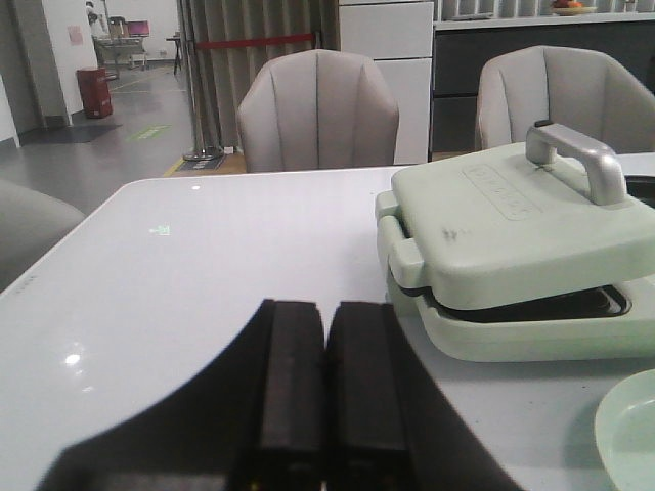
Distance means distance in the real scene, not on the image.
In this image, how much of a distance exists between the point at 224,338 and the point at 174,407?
39.2 centimetres

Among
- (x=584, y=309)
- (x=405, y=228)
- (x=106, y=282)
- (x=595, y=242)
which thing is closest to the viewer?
(x=595, y=242)

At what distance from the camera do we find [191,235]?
0.670m

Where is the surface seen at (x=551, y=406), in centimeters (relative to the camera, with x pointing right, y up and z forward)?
(15.6, -12.9, 35.4)

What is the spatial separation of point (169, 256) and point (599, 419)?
0.479m

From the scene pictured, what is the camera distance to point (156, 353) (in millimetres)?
436

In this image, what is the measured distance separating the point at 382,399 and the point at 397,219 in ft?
1.363

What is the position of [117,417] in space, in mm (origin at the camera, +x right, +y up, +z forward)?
(-153, -141, 366)

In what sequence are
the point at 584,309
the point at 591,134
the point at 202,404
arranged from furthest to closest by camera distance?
the point at 591,134
the point at 584,309
the point at 202,404

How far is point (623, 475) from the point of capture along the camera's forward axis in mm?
295

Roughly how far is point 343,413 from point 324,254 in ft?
1.718

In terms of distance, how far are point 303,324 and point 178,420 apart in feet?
0.128

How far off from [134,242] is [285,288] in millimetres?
247

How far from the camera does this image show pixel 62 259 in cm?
61.8

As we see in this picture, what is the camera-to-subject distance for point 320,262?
0.581 m

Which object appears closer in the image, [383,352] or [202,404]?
[202,404]

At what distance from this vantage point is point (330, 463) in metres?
0.071

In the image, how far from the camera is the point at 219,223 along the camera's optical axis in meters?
0.708

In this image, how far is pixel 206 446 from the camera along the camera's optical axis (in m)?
0.065

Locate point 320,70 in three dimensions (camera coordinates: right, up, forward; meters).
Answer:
(-0.024, 0.487, 1.603)

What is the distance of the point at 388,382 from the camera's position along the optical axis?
0.086 metres

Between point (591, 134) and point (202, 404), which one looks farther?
point (591, 134)

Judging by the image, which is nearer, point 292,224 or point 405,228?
point 405,228
